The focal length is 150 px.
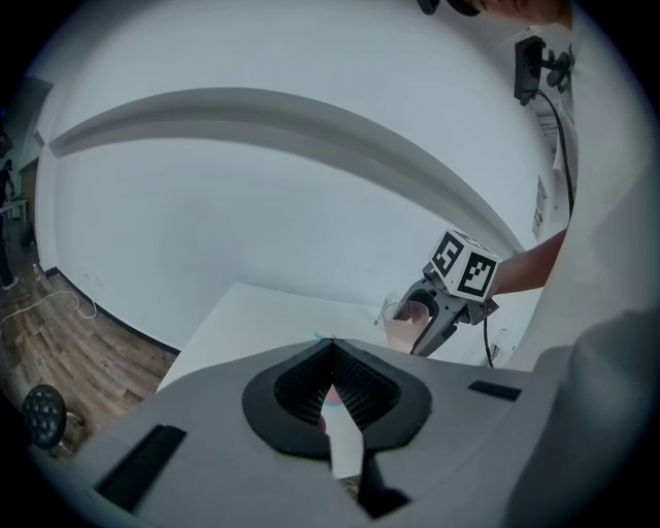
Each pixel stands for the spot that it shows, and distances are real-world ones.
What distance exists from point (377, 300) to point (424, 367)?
2.547ft

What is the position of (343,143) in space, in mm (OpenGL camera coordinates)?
(54, 501, -552)

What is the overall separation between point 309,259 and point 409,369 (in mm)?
628

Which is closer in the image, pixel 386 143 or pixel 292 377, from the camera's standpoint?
pixel 292 377

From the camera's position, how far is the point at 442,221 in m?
0.728

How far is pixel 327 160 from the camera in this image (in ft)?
1.854

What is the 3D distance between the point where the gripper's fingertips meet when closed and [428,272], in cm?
19.8

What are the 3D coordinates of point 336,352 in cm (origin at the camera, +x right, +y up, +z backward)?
(0.4, -6.1, -9.8)

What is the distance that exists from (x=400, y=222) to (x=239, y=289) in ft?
2.526

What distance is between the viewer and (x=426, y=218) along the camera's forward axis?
27.83 inches

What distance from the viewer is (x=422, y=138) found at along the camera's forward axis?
1.433 feet

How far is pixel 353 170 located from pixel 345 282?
50.0 cm

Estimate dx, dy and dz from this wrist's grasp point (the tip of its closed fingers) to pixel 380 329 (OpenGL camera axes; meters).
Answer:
(0.188, -0.208, -0.469)

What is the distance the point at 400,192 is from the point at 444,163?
230 millimetres

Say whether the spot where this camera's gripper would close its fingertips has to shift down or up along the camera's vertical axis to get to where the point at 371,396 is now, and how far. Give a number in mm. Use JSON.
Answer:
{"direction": "down", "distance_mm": 18}

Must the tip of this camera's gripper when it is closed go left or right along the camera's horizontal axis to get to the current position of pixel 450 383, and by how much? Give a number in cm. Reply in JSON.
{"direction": "right", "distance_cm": 4.1}

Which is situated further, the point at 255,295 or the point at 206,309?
the point at 206,309

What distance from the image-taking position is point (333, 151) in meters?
0.556

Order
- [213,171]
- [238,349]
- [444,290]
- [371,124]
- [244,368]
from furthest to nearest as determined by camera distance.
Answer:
[213,171] > [371,124] > [238,349] > [444,290] > [244,368]

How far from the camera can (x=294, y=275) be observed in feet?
2.248

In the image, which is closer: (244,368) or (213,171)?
(244,368)

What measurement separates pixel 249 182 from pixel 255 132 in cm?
21.3

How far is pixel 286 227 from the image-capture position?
2.031 feet

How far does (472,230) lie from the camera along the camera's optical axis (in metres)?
0.785

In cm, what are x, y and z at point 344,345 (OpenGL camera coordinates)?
(0.9, -5.5, -9.7)

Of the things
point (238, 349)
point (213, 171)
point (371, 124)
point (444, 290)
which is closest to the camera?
point (444, 290)

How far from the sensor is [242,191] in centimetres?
54.7
